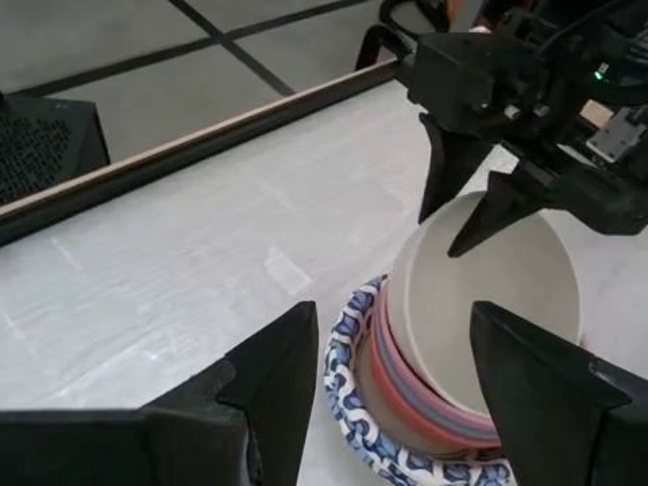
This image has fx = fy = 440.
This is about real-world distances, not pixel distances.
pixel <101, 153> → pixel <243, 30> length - 1770 millimeters
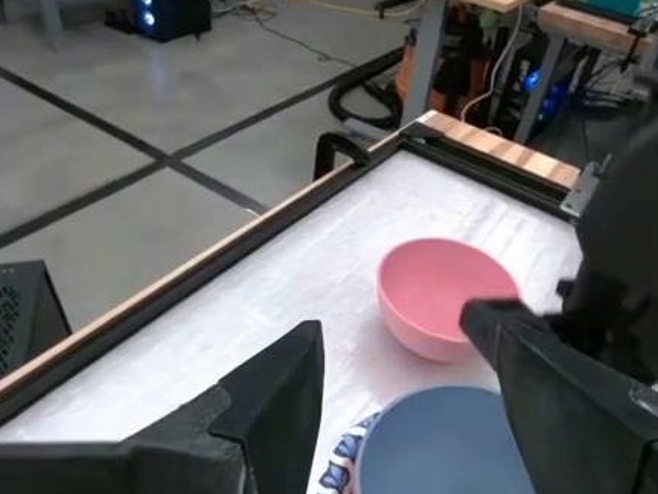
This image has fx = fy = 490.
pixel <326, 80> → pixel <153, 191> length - 1878 millimeters
